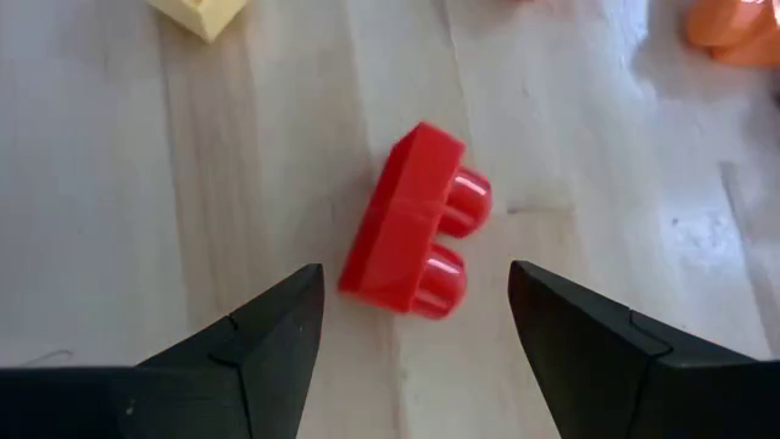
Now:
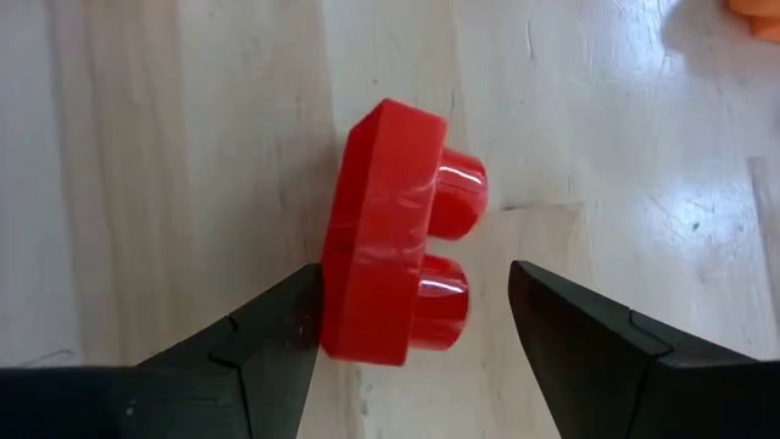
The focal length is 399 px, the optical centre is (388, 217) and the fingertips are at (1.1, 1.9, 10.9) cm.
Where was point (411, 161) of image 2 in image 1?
[431, 175]
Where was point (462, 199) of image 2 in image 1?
[470, 205]
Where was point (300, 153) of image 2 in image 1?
[345, 169]
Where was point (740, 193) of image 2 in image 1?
[714, 193]
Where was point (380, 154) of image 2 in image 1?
[411, 166]
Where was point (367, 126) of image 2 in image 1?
[403, 145]
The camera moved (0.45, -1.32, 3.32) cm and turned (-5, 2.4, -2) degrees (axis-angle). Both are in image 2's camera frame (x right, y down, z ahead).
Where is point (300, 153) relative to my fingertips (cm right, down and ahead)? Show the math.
In image 1: (345, 169)
Lens distortion: small
Without the rotation = (345, 169) rotated by (5, -2.4, 2) degrees = (330, 131)
Parallax in x = 330 - 300 = 30 px
Pixels from centre = 330 - 388 = -58 px
Depth = (focal length * move right - pixels from centre * move ahead) / parallax = (399 * 0.45 - (-58) * 3.32) / 30 = (179.55 - (-192.56)) / 30 = 372.11 / 30 = 12.4 cm
Right of the camera = (x - centre x) * depth / focal length = (300 - 388) * 12.4 / 399 = -2.7 cm
Down from the camera = (y - centre y) * depth / focal length = (153 - 217) * 12.4 / 399 = -2.0 cm
From the fingertips = (right, down, depth) - fingertips = (-2.7, -2.0, 12.4) - (1.1, 1.9, 10.9) = (-3.8, -3.9, 1.5) cm
Between the fingers? no
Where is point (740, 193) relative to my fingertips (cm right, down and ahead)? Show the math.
In image 1: (714, 193)
Lens distortion: small
Without the rotation = (714, 193) rotated by (5, -2.4, 2) degrees = (691, 170)
Parallax in x = 691 - 740 = -49 px
Pixels from centre = 691 - 388 = 303 px
Depth = (focal length * move right - pixels from centre * move ahead) / parallax = (399 * 0.45 - 303 * 3.32) / (-49) = (179.55 - 1005.96) / (-49) = -826.41 / (-49) = 16.9 cm
Right of the camera: about 15.2 cm
Down from the camera: about -1.0 cm
From the fingertips = (right, down, depth) - fingertips = (15.2, -1.0, 16.9) - (1.1, 1.9, 10.9) = (14.1, -2.9, 6.0) cm
Between the fingers? no
